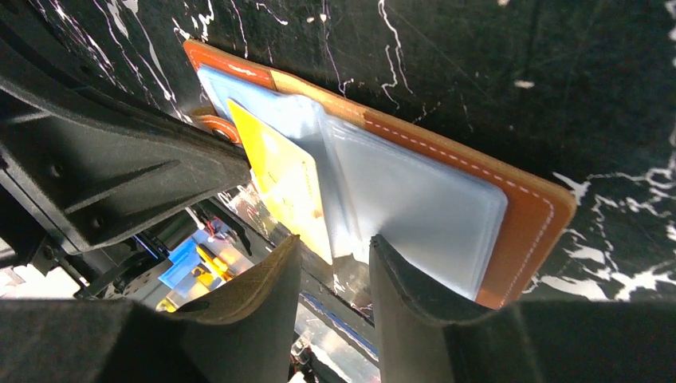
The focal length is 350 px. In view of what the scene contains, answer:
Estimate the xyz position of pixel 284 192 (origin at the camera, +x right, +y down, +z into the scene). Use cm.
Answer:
(-2.5, -0.1, 16.2)

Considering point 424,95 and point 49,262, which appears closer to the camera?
point 424,95

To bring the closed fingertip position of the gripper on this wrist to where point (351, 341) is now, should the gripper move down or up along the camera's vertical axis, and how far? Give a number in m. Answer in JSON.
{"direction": "down", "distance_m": 0.142}

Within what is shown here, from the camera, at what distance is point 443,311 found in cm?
6.8

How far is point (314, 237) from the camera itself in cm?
17.3

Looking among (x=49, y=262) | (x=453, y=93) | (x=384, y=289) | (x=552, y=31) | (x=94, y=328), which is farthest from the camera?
(x=49, y=262)

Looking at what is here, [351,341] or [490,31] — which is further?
[351,341]

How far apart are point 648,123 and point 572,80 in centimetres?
1.5

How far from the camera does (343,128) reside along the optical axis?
109 millimetres

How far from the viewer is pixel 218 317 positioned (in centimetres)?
6.1

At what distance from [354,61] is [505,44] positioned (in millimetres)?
42

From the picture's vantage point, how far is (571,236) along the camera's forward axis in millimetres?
89

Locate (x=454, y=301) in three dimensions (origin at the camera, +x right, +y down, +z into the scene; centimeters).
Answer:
(2.6, 2.4, 7.7)

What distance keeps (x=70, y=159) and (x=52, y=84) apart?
0.031m

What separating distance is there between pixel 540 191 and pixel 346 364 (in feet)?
1.801

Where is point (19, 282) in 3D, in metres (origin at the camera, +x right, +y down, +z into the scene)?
(-0.126, 0.034, 0.135)

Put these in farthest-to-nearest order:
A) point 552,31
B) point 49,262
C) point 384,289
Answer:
point 49,262 > point 384,289 > point 552,31

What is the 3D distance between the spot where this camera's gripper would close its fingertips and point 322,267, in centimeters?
12.5

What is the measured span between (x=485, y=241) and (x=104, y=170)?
0.511 feet

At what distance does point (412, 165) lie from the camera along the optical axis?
98 mm

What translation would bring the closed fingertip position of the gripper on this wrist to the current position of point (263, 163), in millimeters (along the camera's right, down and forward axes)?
(-32, -34, 7)

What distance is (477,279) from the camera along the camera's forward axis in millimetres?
116

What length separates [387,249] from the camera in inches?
4.76

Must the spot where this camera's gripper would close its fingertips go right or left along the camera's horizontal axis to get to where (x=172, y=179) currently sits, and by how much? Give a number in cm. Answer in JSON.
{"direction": "left", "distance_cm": 7.7}

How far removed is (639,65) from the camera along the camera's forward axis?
0.056 m

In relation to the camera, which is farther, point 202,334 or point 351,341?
point 351,341

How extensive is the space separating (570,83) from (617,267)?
2.06 inches
